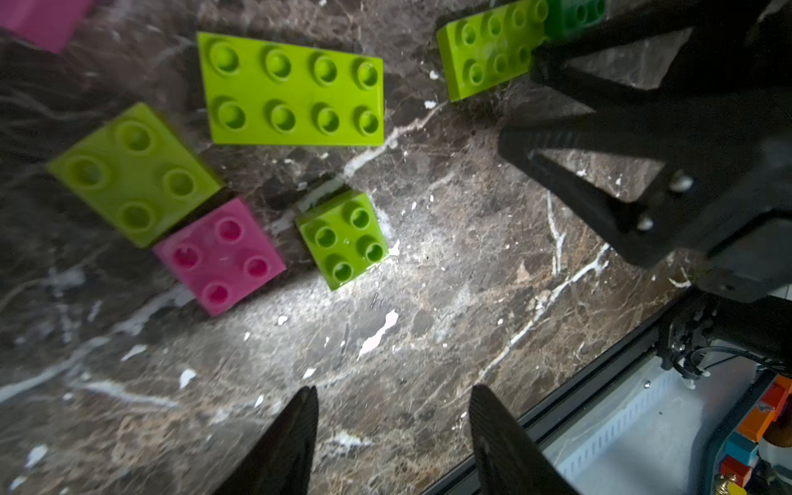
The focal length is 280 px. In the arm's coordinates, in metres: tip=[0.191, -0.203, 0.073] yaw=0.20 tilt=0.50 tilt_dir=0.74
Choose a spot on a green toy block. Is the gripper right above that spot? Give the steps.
Green toy block: at (284, 93)
Where the gripper would land: (341, 316)
Gap right in the picture ~ -0.022 m
Gap up in the picture ~ 0.096 m
Picture right, in the arm's axes = (cos(yaw), sin(yaw)) = (cos(0.20), sin(0.20)) = (0.980, 0.199)
Picture up, in the arm's axes = (-sin(yaw), cos(yaw)) = (-0.199, 0.980)
Move = gap right * picture right + gap up * picture up = -0.022 * (0.980, 0.199) + 0.096 * (-0.199, 0.980) = (-0.041, 0.090) m
New position = tip + move = (0.191, -0.203) + (-0.041, 0.090) = (0.150, -0.113) m
Length of the move = sqrt((-0.041)**2 + 0.090**2) = 0.099 m
Lined up (within 0.02 m)? 0.099 >= 0.02, so no
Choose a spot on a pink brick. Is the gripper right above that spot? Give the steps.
Pink brick: at (221, 255)
Where the gripper would land: (341, 316)
Gap right in the picture ~ -0.049 m
Gap up in the picture ~ 0.042 m
Picture right, in the arm's axes = (cos(yaw), sin(yaw)) = (cos(0.20), sin(0.20)) = (0.980, 0.199)
Picture up, in the arm's axes = (-sin(yaw), cos(yaw)) = (-0.199, 0.980)
Move = gap right * picture right + gap up * picture up = -0.049 * (0.980, 0.199) + 0.042 * (-0.199, 0.980) = (-0.056, 0.031) m
New position = tip + move = (0.191, -0.203) + (-0.056, 0.031) = (0.135, -0.172) m
Length of the move = sqrt((-0.056)**2 + 0.031**2) = 0.064 m
Lined up (within 0.02 m)? 0.064 >= 0.02, so no
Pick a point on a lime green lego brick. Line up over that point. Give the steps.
Lime green lego brick: at (488, 43)
Where the gripper would land: (341, 316)
Gap right in the picture ~ 0.076 m
Gap up in the picture ~ 0.128 m
Picture right, in the arm's axes = (cos(yaw), sin(yaw)) = (cos(0.20), sin(0.20)) = (0.980, 0.199)
Picture up, in the arm's axes = (-sin(yaw), cos(yaw)) = (-0.199, 0.980)
Move = gap right * picture right + gap up * picture up = 0.076 * (0.980, 0.199) + 0.128 * (-0.199, 0.980) = (0.049, 0.141) m
New position = tip + move = (0.191, -0.203) + (0.049, 0.141) = (0.240, -0.062) m
Length of the move = sqrt(0.049**2 + 0.141**2) = 0.149 m
Lined up already (within 0.02 m)? 0.149 >= 0.02, so no
